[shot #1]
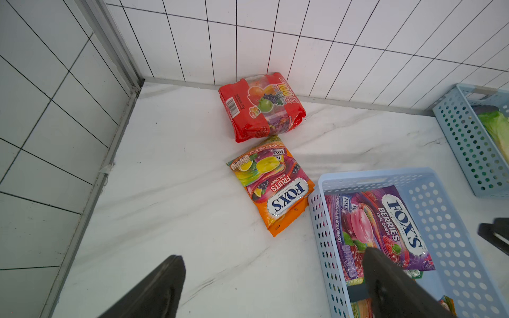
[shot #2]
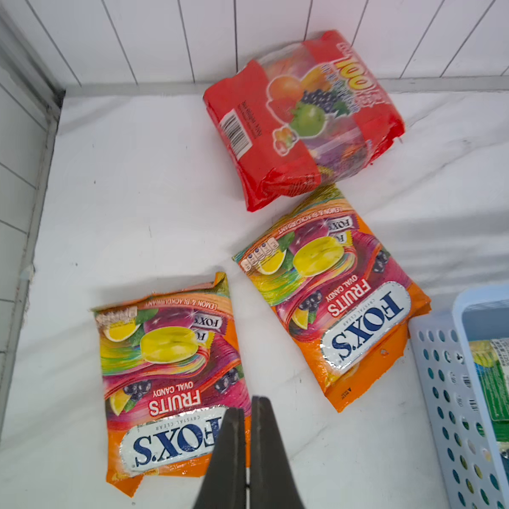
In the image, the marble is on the right.
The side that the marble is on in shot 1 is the left.
